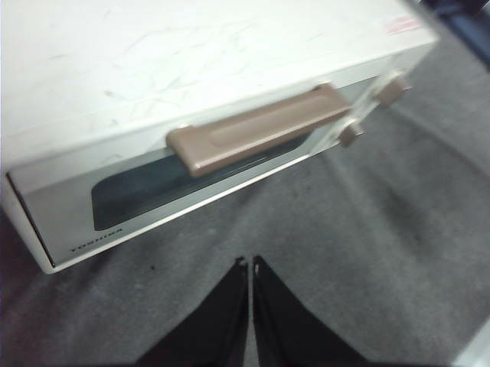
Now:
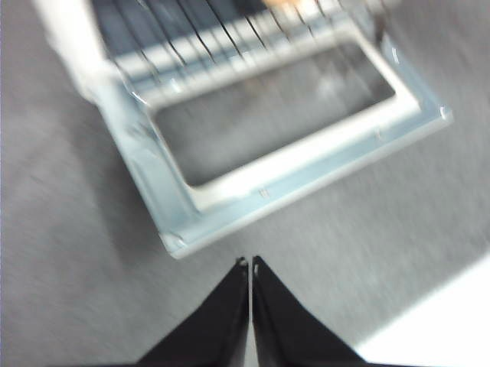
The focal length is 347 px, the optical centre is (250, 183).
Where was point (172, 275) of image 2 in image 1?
out of view
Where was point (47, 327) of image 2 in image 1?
out of view
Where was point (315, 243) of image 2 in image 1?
out of view
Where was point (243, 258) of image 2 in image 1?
on the gripper
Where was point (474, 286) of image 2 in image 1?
out of view
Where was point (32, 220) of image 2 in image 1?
out of view
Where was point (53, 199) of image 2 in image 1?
out of view
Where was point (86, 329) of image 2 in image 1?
out of view
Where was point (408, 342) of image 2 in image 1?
out of view
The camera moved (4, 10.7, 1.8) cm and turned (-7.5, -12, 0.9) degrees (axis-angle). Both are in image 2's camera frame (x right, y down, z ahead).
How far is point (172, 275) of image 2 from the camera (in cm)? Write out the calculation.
Same point in image 1: out of view, so can't triangulate
Depth ≈ 28.5 cm
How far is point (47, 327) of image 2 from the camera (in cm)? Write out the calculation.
Same point in image 1: out of view, so can't triangulate
Depth ≈ 25.9 cm
